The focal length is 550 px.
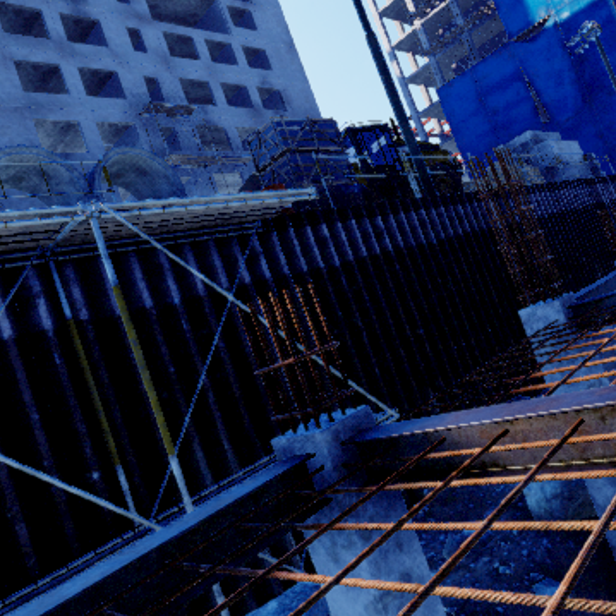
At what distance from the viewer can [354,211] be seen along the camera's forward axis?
12657mm

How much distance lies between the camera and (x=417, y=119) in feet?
187

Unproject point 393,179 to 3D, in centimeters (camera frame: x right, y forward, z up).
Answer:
(319, 2031, 481)

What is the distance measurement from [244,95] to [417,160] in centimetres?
3549

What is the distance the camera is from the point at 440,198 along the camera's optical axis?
15482 millimetres

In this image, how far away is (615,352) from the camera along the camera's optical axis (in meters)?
16.8

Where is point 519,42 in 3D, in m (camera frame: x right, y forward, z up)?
(18.33, 46.97, 23.16)

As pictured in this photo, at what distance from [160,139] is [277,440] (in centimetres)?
3864

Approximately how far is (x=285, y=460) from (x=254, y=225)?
653 centimetres

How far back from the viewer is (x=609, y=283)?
10042 millimetres

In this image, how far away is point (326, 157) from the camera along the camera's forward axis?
12.8 metres

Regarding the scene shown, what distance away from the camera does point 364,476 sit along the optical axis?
13.9ft

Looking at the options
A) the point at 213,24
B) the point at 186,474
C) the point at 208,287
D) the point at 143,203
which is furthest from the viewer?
the point at 213,24

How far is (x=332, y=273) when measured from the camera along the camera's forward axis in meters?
11.5

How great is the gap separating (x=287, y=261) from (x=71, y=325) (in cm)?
454

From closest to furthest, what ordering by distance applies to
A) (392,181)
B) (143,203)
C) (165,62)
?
(143,203) → (392,181) → (165,62)

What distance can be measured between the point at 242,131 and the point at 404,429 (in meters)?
46.8

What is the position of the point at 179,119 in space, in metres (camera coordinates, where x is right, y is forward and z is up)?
(-9.66, 40.96, 14.20)

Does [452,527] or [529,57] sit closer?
[452,527]

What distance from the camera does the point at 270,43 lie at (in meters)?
50.7

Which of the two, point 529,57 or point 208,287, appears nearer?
point 208,287

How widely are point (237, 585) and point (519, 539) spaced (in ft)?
14.8
